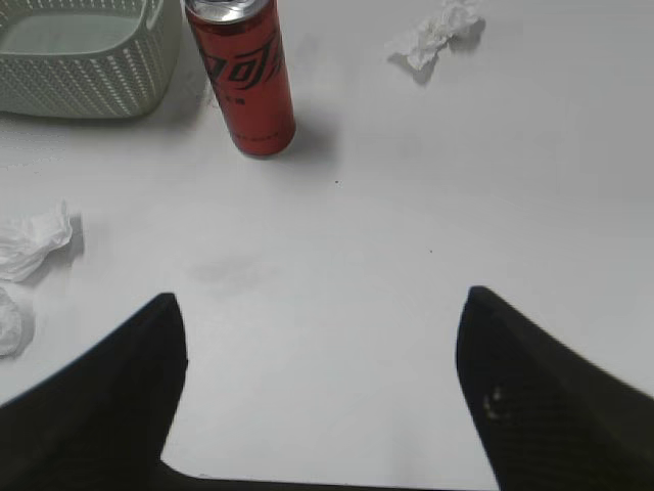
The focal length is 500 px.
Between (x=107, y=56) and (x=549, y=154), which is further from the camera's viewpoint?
(x=549, y=154)

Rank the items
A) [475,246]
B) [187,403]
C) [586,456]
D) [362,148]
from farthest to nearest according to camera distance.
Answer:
[362,148]
[475,246]
[187,403]
[586,456]

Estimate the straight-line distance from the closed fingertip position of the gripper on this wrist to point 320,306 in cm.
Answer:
24.2

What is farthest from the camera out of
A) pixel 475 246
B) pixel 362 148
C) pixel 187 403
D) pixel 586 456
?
pixel 362 148

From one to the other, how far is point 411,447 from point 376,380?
0.046m

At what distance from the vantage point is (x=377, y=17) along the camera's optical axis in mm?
484

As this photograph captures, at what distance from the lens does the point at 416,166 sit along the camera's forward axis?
41.0 cm

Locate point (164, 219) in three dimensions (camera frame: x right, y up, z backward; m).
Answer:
(-0.130, 0.006, -0.397)

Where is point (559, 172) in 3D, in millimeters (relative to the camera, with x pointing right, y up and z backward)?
(183, 43, -402)

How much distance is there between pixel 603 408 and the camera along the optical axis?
7.2 cm

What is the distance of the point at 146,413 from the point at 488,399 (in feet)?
0.225

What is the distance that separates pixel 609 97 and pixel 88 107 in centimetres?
43.7

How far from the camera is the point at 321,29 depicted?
0.480 m

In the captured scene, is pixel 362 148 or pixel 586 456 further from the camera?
pixel 362 148

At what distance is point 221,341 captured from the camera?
35.4 centimetres

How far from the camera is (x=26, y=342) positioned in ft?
1.176

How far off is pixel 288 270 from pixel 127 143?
0.605 feet

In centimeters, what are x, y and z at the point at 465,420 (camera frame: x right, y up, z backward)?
(8.8, -12.5, -32.5)

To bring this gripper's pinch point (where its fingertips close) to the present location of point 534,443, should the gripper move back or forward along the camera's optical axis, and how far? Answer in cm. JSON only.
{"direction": "back", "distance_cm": 3.6}

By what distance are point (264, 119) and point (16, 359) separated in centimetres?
24.4

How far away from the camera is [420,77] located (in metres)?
0.450

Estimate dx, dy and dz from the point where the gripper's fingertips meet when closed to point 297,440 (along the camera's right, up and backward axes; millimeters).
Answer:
(-19, -112, -203)

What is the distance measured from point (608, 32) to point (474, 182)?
21.2cm

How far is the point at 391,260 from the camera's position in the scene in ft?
1.229

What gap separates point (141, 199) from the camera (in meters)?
0.405

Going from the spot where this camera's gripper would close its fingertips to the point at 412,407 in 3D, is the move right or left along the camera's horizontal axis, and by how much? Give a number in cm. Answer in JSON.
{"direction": "right", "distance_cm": 5.6}

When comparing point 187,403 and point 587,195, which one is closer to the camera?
point 187,403
